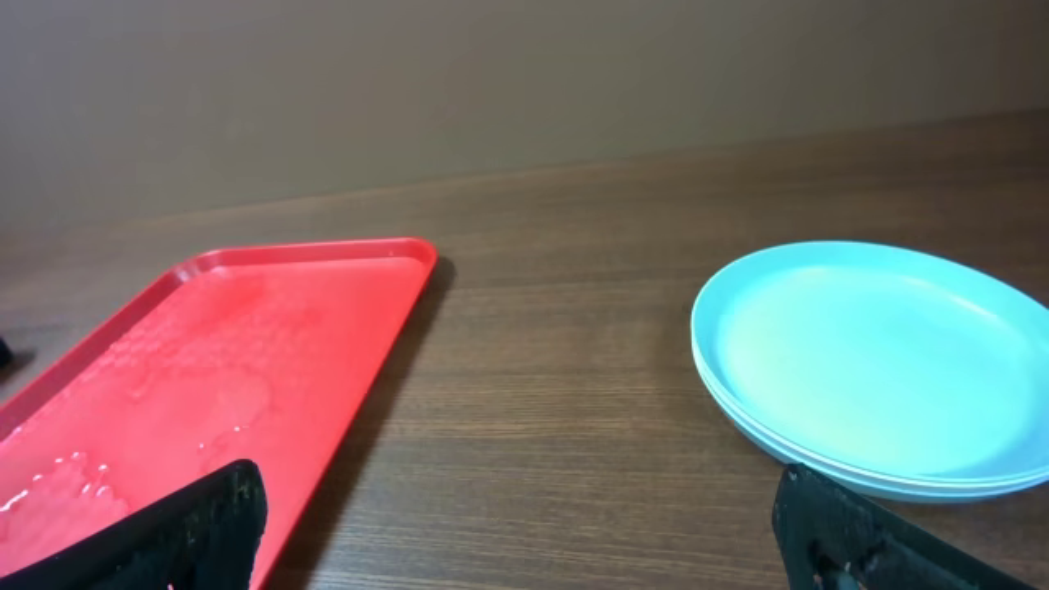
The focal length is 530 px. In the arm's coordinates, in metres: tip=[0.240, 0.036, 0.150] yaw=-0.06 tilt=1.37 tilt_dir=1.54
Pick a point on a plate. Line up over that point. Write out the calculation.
Plate: at (872, 349)
Where the gripper would land: below the picture
Offset right in the picture: about 0.177 m
Offset up in the picture: about 0.169 m
Picture right, in the arm's axes = (cos(yaw), sin(yaw)) = (cos(-0.06), sin(-0.06)) = (0.998, -0.060)
Picture up, in the arm's axes = (-sin(yaw), cos(yaw)) = (0.060, 0.998)
Move = offset right * picture right + offset up * picture up = 0.177 * (0.998, -0.060) + 0.169 * (0.060, 0.998) = (0.187, 0.158) m
Target = tip + move = (0.240, 0.036) + (0.187, 0.158) = (0.427, 0.194) m
Length of the move = sqrt(0.187^2 + 0.158^2) = 0.245 m
Lined up before moving (within 0.02 m)? 0.245 >= 0.02, so no
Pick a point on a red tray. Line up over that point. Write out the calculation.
Red tray: at (220, 376)
Where the gripper would land: below the picture
Offset right in the picture: about -0.258 m
Offset up in the picture: about 0.228 m
Picture right, in the arm's axes = (cos(yaw), sin(yaw)) = (cos(-0.06), sin(-0.06)) = (0.998, -0.060)
Picture up, in the arm's axes = (-sin(yaw), cos(yaw)) = (0.060, 0.998)
Move = offset right * picture right + offset up * picture up = -0.258 * (0.998, -0.060) + 0.228 * (0.060, 0.998) = (-0.244, 0.243) m
Target = tip + move = (0.240, 0.036) + (-0.244, 0.243) = (-0.004, 0.279) m
Length of the move = sqrt((-0.244)^2 + 0.243^2) = 0.344 m
Lined up before moving (within 0.02 m)? 0.344 >= 0.02, so no
